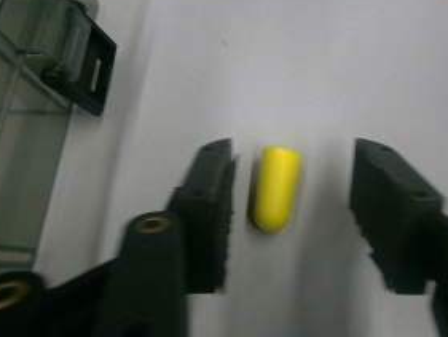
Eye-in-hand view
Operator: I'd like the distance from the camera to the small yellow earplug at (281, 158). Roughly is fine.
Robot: 4 inches
